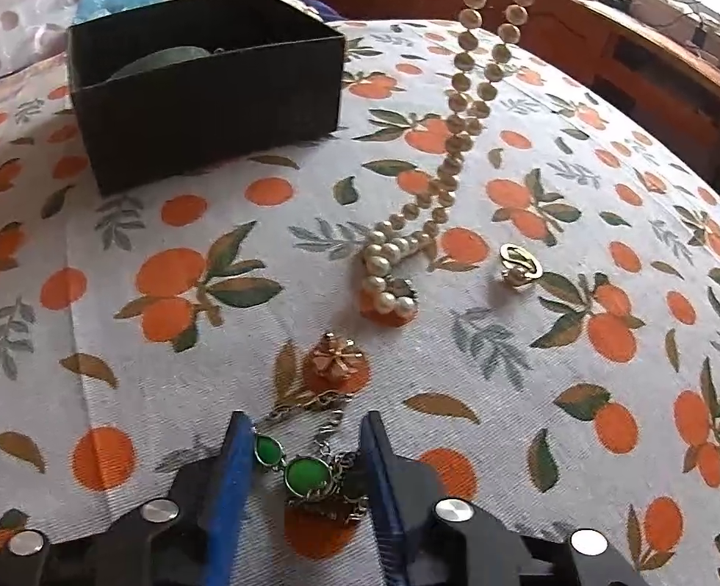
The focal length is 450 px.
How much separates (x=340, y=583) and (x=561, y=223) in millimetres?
189

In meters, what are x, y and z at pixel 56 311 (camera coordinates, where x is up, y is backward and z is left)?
(-0.006, -0.142, 0.113)

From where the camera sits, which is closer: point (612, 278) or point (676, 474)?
point (676, 474)

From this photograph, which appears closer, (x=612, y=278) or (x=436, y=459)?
(x=436, y=459)

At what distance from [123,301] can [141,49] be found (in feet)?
0.620

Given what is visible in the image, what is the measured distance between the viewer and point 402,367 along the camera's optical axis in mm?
148

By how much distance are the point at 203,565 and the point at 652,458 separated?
156 mm

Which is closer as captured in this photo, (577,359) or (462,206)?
(577,359)

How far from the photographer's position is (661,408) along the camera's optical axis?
0.494 ft

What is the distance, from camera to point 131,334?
0.141 metres

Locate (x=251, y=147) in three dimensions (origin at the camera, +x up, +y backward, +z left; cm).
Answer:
(7.2, -21.1, 5.2)

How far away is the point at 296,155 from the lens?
218 mm

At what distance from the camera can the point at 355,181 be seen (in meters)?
0.209

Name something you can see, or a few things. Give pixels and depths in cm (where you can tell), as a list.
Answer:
- orange-print cloth (13, 387): 12.0 cm
- pearl necklace (463, 59)
- black box (204, 122): 18.5 cm
- gold ring (516, 265)
- gold flower brooch (333, 365): 14.2 cm
- green-stone chain bracelet (308, 474)

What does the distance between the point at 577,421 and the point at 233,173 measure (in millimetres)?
181

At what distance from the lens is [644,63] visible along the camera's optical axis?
3.083ft

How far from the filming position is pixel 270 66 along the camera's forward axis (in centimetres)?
18.2

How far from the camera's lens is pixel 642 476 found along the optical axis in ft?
0.431
